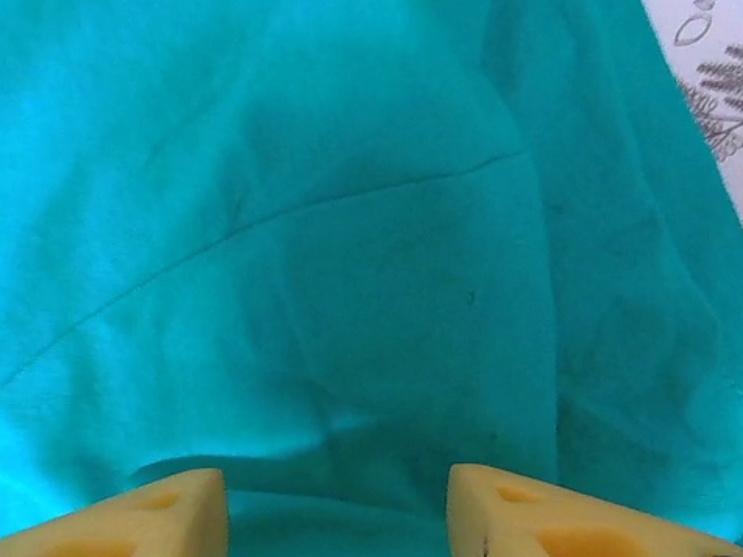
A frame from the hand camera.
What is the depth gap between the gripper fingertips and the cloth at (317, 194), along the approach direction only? Estimated 45 millimetres.
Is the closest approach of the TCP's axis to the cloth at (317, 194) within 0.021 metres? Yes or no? No
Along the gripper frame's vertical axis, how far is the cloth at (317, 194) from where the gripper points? It's 33 millimetres up in the gripper's frame.
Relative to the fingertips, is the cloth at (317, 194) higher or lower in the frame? The cloth at (317, 194) is higher in the frame.
